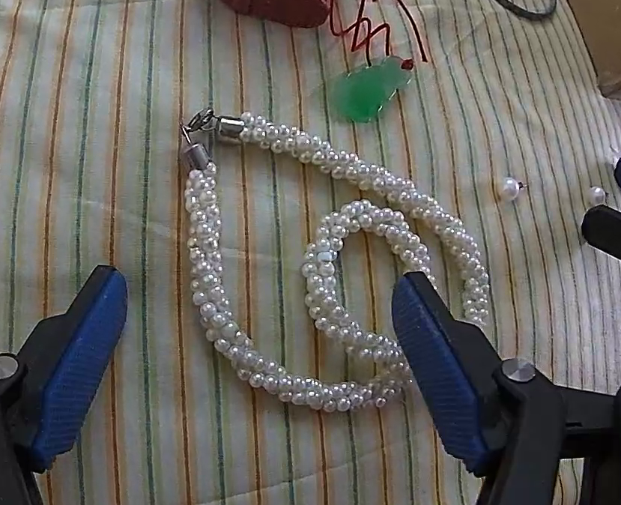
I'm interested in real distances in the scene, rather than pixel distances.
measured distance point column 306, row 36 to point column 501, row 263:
105 mm
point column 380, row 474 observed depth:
129 mm
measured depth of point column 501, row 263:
156 mm
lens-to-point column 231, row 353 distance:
119 mm
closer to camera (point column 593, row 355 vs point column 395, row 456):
Point column 395, row 456
